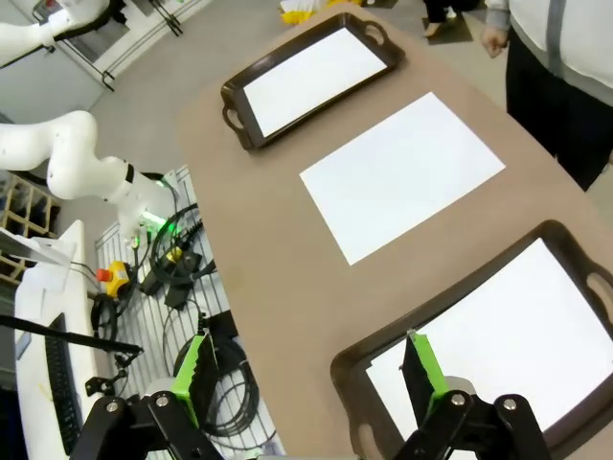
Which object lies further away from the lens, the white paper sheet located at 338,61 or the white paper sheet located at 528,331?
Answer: Of the white paper sheet located at 338,61 and the white paper sheet located at 528,331, the more distant from the viewpoint is the white paper sheet located at 338,61.
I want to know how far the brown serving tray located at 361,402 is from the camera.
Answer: The brown serving tray located at 361,402 is at a depth of 43.4 centimetres.
